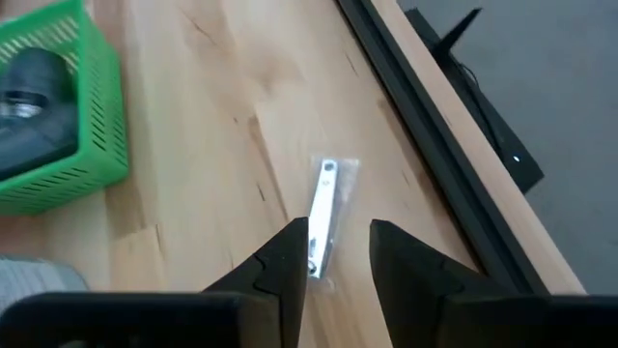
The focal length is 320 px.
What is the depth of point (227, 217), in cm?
21.9
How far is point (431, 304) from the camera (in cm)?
6.3
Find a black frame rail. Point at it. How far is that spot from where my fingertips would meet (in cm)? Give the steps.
Where the fingertips would meet: pixel (339, 228), depth ≈ 10.9 cm
Black frame rail: pixel (435, 156), depth ≈ 19.5 cm
Forward = object depth - fingertip depth = 19.5 - 10.9 = 8.6 cm
Right of the fingertips ≈ 6.8 cm
Down from the fingertips ≈ -3.0 cm
Total distance = √(forward² + right² + down²) = √(8.6² + 6.8² + (-3.0)²) = 11.4 cm
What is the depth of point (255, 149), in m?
0.235
